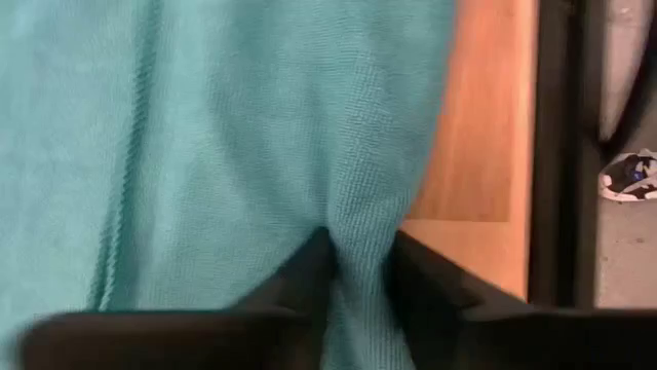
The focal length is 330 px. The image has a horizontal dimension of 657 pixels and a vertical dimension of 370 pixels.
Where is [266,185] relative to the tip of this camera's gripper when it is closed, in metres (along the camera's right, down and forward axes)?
(-0.032, -0.020, 0.003)

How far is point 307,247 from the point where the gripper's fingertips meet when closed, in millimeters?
27

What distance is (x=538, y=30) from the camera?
0.319ft

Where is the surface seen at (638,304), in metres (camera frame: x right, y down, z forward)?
(0.092, 0.035, 0.099)

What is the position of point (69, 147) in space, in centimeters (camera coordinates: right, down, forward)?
(-9.9, -1.6, 12.4)

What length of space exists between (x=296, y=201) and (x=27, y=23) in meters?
0.118

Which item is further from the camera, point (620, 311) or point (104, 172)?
point (104, 172)

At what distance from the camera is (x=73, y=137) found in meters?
0.124

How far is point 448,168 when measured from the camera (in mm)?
104

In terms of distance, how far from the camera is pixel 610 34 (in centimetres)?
9.4

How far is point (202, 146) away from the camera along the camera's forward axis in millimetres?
114

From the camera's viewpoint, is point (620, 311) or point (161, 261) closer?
point (620, 311)

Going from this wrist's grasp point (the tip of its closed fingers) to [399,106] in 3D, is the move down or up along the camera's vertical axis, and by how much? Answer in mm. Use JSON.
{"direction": "up", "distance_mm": 44}

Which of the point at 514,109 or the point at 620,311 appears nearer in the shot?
the point at 620,311

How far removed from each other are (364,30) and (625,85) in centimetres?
7.7

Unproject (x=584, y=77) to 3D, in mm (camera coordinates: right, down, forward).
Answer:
(74, -33, 96)

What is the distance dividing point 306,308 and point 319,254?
2.4 cm

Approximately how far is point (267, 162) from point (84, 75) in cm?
7.8

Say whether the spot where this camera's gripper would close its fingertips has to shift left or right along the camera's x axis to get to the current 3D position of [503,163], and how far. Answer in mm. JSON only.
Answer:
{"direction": "right", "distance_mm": 43}

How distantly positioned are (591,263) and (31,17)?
206 mm

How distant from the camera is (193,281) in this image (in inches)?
4.58

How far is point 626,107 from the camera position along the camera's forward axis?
95 mm

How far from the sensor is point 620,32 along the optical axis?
94 millimetres

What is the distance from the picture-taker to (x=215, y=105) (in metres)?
0.114

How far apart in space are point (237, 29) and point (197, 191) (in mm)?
57
